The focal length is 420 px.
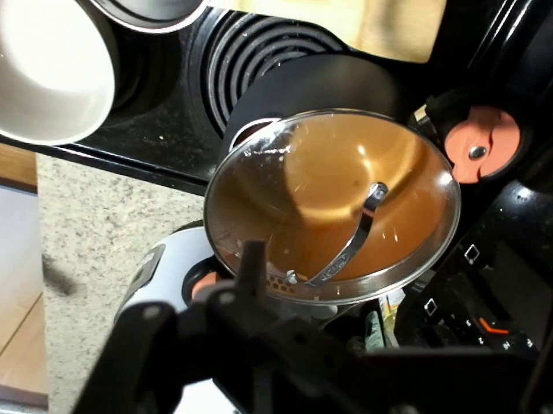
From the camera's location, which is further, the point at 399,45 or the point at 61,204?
the point at 61,204

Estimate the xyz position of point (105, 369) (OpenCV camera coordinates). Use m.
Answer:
(-0.036, 0.034, 0.090)

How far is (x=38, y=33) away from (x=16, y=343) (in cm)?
111.4

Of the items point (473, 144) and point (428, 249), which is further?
point (428, 249)

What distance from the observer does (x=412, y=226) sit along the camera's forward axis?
43.7 cm

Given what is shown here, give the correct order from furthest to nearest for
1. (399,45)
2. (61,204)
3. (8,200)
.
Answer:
1. (8,200)
2. (61,204)
3. (399,45)

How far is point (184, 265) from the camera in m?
0.54

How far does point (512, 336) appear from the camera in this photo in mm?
292

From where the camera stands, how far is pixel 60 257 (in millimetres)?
689

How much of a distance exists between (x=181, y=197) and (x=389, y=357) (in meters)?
0.54

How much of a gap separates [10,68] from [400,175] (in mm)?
408

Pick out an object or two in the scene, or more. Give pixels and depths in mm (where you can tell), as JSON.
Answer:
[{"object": "grey pot", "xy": [318, 83], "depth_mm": 354}, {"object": "glass lid", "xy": [330, 172]}]

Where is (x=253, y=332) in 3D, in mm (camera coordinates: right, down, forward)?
(-5, 28, 96)

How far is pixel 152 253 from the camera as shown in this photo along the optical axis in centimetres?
59.4

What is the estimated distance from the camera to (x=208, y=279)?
0.50 metres

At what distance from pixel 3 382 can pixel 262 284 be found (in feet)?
4.34

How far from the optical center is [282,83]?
1.193ft

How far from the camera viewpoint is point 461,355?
0.305 ft
